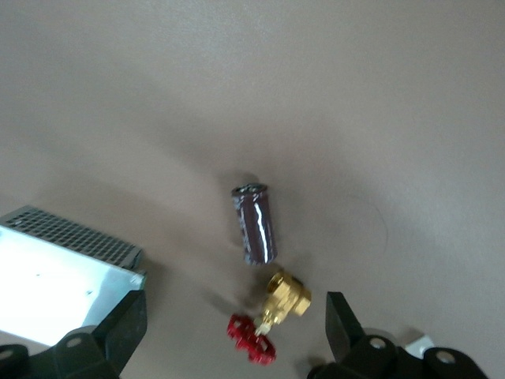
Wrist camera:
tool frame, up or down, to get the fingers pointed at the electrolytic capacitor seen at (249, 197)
up
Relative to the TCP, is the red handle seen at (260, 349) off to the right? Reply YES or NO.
YES
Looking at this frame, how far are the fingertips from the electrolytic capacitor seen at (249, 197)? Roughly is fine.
roughly 9 centimeters
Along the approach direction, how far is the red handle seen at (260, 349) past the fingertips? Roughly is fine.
roughly 9 centimeters
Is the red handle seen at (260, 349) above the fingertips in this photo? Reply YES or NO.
NO
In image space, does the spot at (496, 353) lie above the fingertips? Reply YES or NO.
NO
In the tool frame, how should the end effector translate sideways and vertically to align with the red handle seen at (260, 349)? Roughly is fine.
right 2 centimeters; down 8 centimeters
